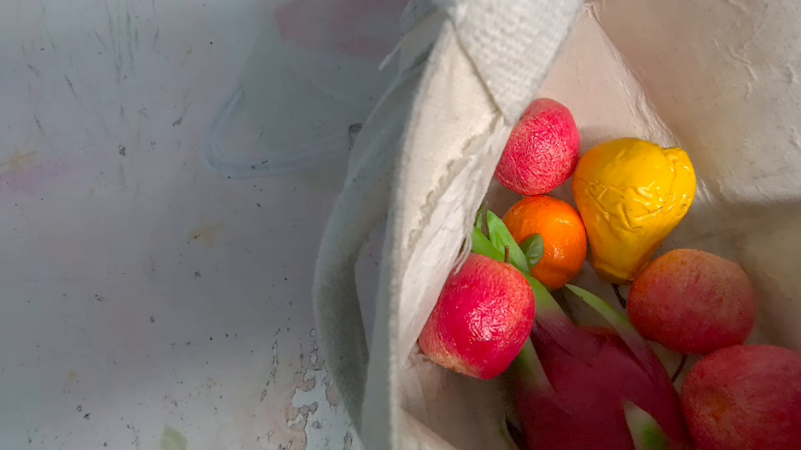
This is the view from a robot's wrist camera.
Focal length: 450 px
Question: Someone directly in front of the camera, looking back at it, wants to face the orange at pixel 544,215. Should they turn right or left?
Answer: left

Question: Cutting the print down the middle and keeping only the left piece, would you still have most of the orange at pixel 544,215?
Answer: no

